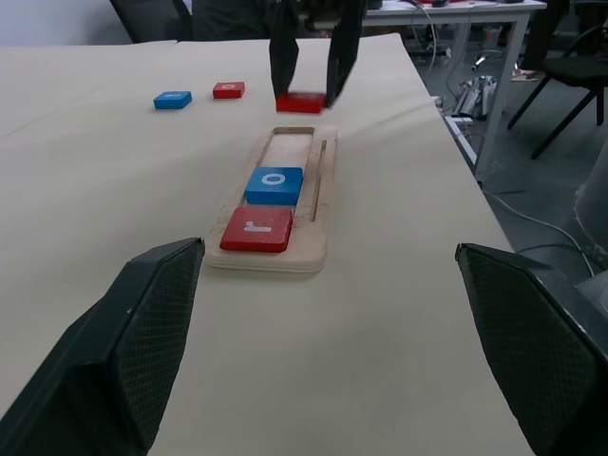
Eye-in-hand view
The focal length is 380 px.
(1) I want to know how far the red block located at (x=229, y=89) is from point (x=328, y=280). Answer in millimetres. Roughly is fine.
Solution: 284 millimetres
(2) Depth comparison between point (x=277, y=164) and the red block located at (x=229, y=89): which is farther?
Solution: the red block located at (x=229, y=89)
(3) Need depth of point (x=328, y=280) from the camera. Answer in millimetres. Roughly is fine.
Solution: 171 millimetres
(4) Which has more distance from the camera: point (x=283, y=35) or point (x=179, y=345)?
Solution: point (x=283, y=35)
(5) Which has more distance from the camera: point (x=239, y=239) or point (x=178, y=324)?
Solution: point (x=239, y=239)
(6) What is the distance between the camera and point (x=62, y=350) in millimetres? Roughly is fine.
Solution: 58 millimetres
